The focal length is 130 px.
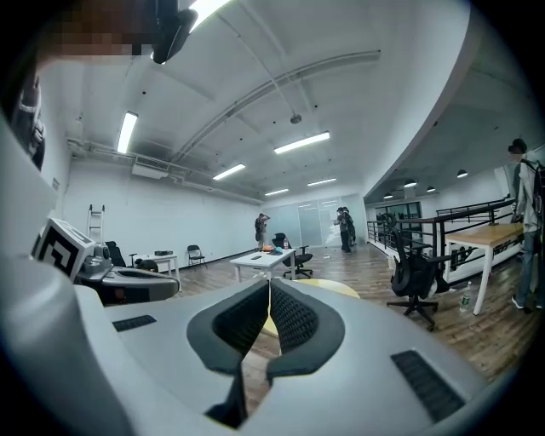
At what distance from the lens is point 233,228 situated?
582.8 cm

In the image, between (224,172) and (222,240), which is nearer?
(224,172)

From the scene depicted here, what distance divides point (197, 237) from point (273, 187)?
14.927ft

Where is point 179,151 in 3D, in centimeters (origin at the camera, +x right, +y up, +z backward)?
(-248.8, 178.4, -287.5)

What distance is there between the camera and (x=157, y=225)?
3.201 meters

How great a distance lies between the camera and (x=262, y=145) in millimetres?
3689

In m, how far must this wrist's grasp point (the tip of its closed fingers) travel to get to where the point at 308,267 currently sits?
3.586

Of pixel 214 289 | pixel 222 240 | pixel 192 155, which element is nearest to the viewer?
pixel 214 289

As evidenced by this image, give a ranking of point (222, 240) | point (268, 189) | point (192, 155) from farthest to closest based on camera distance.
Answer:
point (268, 189), point (222, 240), point (192, 155)

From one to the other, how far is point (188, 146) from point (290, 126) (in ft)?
8.721

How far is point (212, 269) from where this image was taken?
3.725 meters

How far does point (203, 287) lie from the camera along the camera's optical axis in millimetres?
2412

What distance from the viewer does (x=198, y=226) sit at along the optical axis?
14.512 feet

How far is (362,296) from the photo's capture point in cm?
149.6

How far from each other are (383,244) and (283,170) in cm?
501.3

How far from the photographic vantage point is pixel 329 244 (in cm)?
575.3

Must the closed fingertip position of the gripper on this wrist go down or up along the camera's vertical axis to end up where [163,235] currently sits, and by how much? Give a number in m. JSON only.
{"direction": "down", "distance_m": 0.540}

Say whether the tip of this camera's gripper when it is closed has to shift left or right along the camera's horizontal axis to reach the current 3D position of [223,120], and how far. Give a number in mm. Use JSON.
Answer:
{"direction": "left", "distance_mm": 971}

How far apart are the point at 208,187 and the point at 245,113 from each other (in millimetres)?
2870

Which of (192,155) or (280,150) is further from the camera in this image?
(192,155)

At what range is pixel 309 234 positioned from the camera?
6.217 m

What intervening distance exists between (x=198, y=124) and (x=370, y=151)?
461.4 centimetres

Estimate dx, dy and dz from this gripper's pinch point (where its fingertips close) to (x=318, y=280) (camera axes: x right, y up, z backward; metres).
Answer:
(0.363, -0.428, -0.767)

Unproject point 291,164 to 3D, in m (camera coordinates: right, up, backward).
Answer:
(0.894, 2.166, -5.157)

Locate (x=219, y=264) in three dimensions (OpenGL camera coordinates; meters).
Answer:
(-1.840, -1.736, -4.316)

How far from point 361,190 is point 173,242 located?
25.540ft

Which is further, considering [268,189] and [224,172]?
[268,189]
